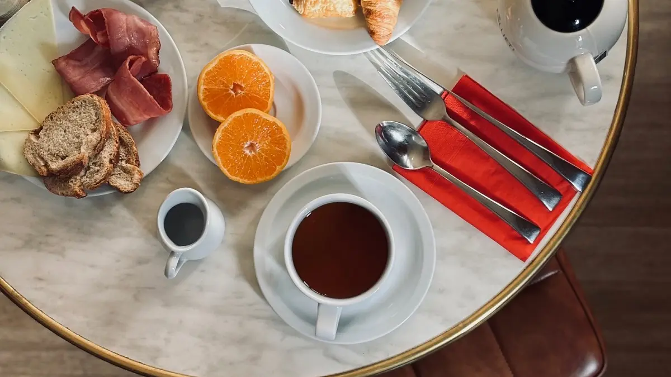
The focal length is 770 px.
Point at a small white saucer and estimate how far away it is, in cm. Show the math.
Pixel: (402, 268)
Endpoints: (256, 228), (432, 272)
Span in the image = √((432 − 256)² + (272 − 228)²) = 181 px
Real span ≈ 14.9 cm
Distance from the camera = focal length × real span / span in the image = 770 × 14.9 / 181 = 63.4 cm
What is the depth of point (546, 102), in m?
0.645
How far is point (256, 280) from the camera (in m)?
0.645
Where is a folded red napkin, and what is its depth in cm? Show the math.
Pixel: (489, 168)
Endpoints: (443, 93), (546, 233)
Span in the image = √((546 − 443)² + (233 − 93)²) = 174 px
Real span ≈ 14.5 cm
Distance from the camera = focal length × real span / span in the image = 770 × 14.5 / 174 = 64.2 cm
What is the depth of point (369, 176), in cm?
63.0
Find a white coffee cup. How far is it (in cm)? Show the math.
Pixel: (326, 302)
Endpoints: (325, 339), (343, 194)
Span in the image = √((343 − 325)² + (339 − 194)²) = 146 px
Real span ≈ 11.1 cm
Distance from the camera = focal length × real span / span in the image = 770 × 11.1 / 146 = 58.5 cm
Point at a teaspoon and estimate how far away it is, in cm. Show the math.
Pixel: (420, 158)
Endpoints: (375, 126), (536, 236)
Span in the image = √((536 − 375)² + (236 − 126)²) = 195 px
Real span ≈ 16.1 cm
Distance from the camera = focal length × real span / span in the image = 770 × 16.1 / 195 = 63.6 cm
